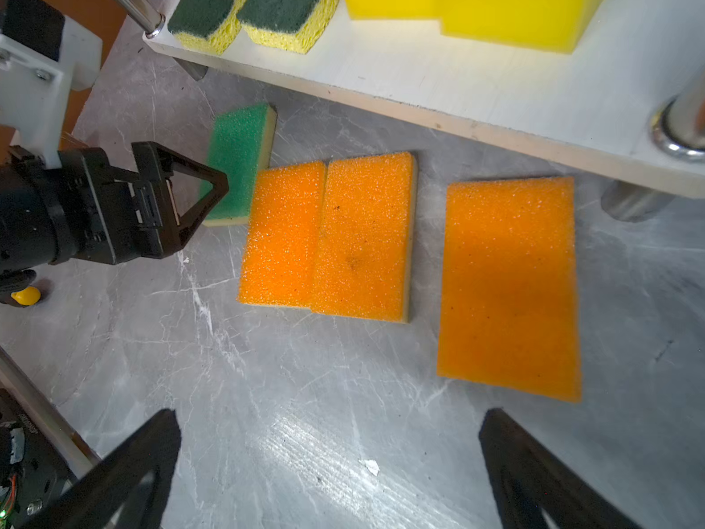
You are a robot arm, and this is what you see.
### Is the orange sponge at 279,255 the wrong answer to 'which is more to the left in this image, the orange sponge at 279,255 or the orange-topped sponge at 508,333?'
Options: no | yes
no

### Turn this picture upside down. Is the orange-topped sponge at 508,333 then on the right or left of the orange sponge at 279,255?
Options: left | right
left

